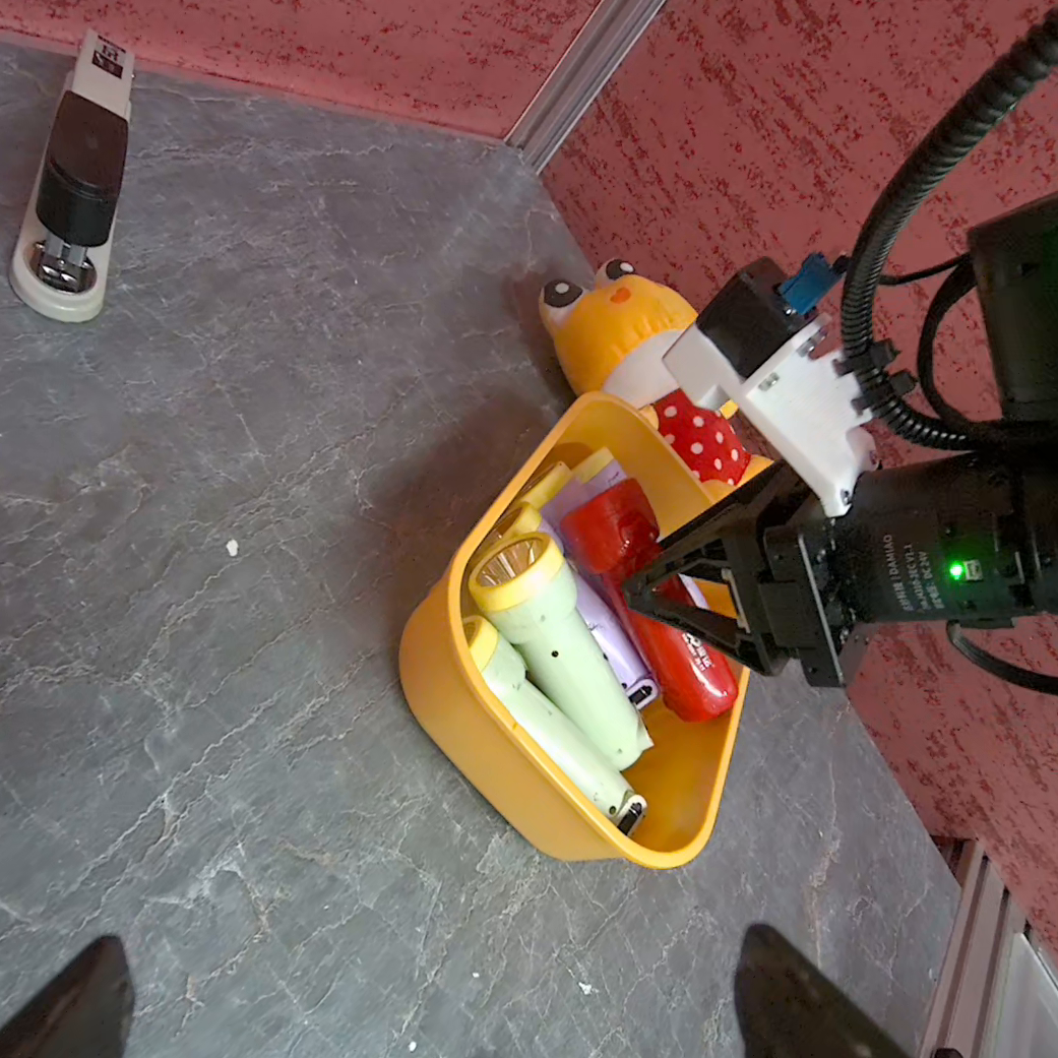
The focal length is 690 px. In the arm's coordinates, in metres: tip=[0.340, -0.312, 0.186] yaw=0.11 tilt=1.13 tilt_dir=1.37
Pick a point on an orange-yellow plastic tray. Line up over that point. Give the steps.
Orange-yellow plastic tray: at (464, 719)
Going straight down, the gripper lands at: (136, 1012)
Gap right in the image ≈ 0.099 m
Gap up in the image ≈ 0.098 m
Image right, in the arm's axes = (cos(yaw), sin(yaw)) = (cos(0.11), sin(0.11)) = (0.994, 0.110)
Image up, in the arm's axes = (-sin(yaw), cos(yaw)) = (-0.110, 0.994)
Move = gap right * image right + gap up * image up = 0.099 * (0.994, 0.110) + 0.098 * (-0.110, 0.994) = (0.088, 0.108) m
Goal = tip + move = (0.340, -0.312) + (0.088, 0.108) = (0.428, -0.204) m
Length of the move = sqrt(0.088^2 + 0.108^2) = 0.139 m
Lined up to begin with (within 0.02 m)? 0.139 >= 0.02, so no
